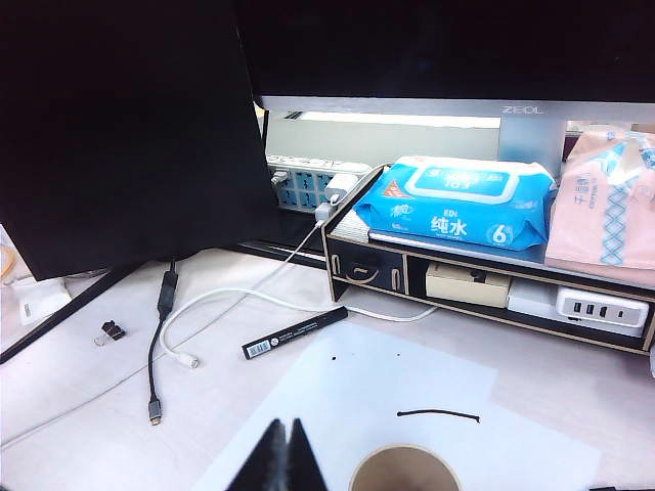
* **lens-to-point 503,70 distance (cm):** 44
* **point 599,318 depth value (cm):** 46
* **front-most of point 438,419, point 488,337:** point 438,419
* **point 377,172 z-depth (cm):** 68
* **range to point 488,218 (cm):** 47
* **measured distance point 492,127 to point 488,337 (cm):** 29
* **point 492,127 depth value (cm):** 64
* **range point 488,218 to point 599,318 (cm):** 14
